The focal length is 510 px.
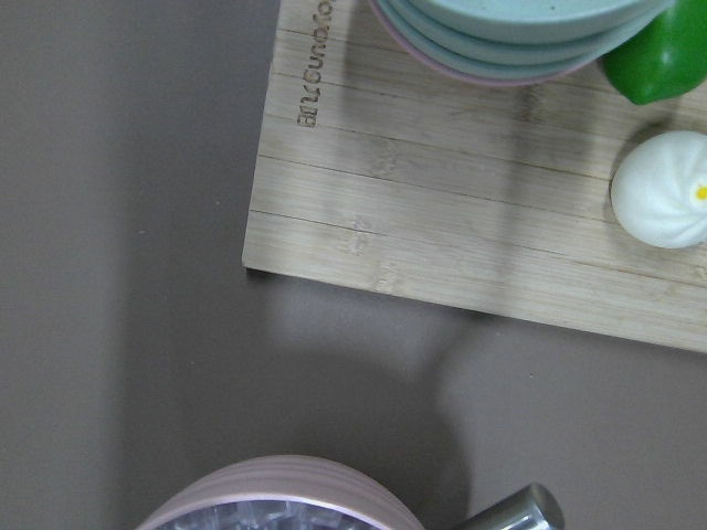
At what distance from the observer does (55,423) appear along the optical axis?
332mm

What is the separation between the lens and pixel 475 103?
0.277m

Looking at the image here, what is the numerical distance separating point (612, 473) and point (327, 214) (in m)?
0.243

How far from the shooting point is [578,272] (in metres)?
0.292

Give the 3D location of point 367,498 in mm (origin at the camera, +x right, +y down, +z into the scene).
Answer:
(6, 113, 246)

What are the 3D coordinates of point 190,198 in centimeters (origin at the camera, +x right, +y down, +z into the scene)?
(-9.8, -3.9, 30.5)

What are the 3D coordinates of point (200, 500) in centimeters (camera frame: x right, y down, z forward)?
(-7.0, 10.8, 23.3)

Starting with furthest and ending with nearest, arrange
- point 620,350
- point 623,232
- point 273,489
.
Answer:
1. point 620,350
2. point 623,232
3. point 273,489

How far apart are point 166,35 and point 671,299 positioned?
1.069 ft

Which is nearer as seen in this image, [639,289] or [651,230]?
[651,230]

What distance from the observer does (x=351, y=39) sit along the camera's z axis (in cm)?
27.3

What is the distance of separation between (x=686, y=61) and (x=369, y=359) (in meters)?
0.224

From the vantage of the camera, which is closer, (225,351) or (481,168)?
(481,168)

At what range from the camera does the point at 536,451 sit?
0.322m

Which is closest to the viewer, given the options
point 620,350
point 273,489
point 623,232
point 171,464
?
point 273,489

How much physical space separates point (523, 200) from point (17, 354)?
32.6cm

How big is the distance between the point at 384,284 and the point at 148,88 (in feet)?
0.582

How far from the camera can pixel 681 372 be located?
1.018 ft

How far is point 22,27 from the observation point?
0.292m

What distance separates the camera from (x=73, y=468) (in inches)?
13.27

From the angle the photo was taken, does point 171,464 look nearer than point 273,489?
No

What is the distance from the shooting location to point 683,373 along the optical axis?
0.310 meters

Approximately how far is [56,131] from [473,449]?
1.049 feet
